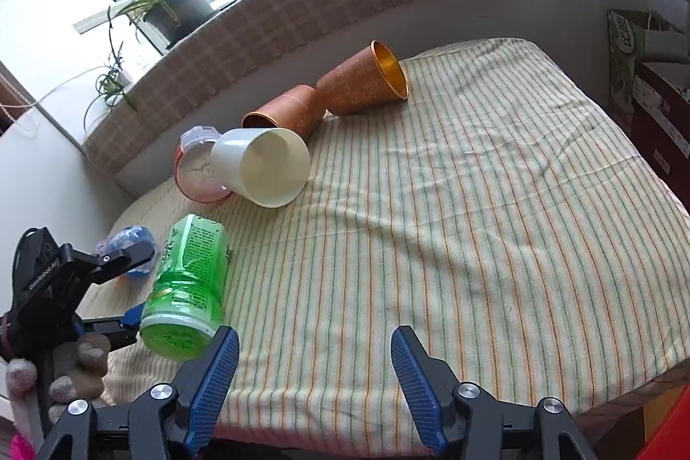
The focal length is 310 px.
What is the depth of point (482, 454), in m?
0.05
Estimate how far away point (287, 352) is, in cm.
19.9
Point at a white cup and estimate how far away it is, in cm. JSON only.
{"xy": [261, 166], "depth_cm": 26.9}
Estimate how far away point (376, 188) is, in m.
0.24
